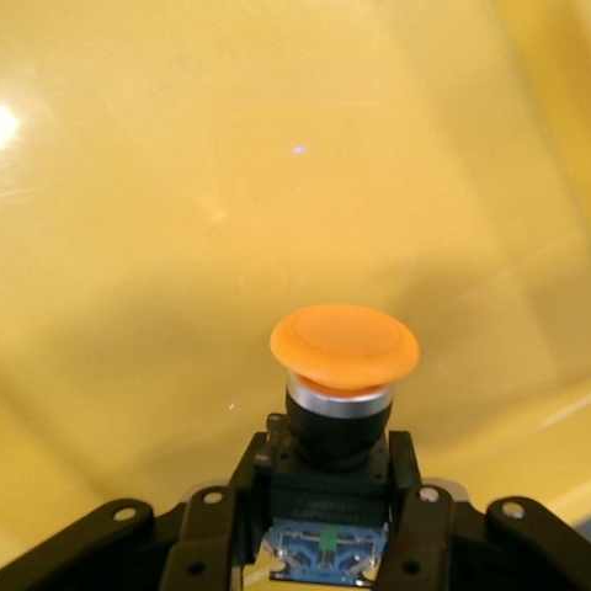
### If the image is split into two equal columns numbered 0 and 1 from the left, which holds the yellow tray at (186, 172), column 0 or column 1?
Column 0

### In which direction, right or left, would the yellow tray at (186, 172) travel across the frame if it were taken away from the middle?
Left

